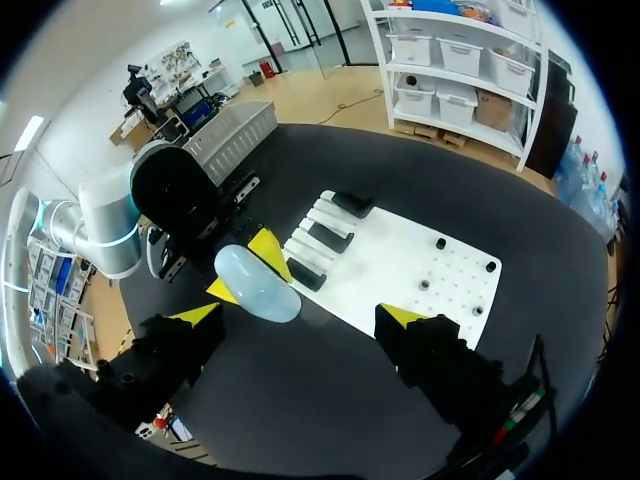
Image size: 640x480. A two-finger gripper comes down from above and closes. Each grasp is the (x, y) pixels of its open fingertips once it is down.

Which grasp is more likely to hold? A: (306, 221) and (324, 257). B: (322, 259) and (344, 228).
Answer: B

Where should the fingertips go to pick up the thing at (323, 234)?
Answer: [[324, 256], [339, 229]]

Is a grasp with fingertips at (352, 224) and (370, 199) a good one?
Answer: Yes

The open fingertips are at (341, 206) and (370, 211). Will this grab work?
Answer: No

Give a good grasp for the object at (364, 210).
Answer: [[330, 202], [379, 216]]

